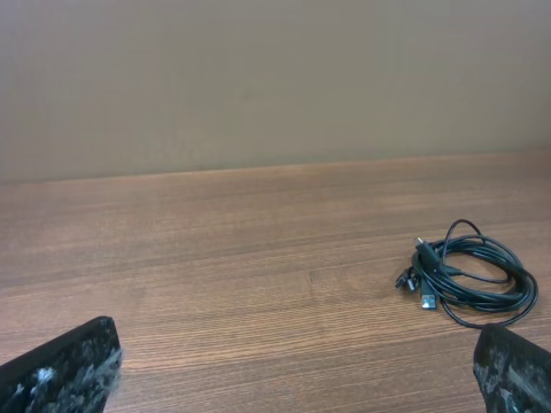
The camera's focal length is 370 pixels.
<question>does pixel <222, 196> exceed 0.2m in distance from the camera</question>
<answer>Yes</answer>
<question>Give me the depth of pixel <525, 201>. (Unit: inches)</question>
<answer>Approximately 19.6in</answer>
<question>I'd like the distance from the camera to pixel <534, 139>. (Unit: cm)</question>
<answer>Approximately 66.3cm</answer>
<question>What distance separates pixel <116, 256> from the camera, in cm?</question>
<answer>Approximately 42.6cm</answer>
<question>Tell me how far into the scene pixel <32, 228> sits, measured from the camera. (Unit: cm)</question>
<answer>Approximately 48.2cm</answer>
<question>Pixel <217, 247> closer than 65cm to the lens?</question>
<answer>Yes</answer>
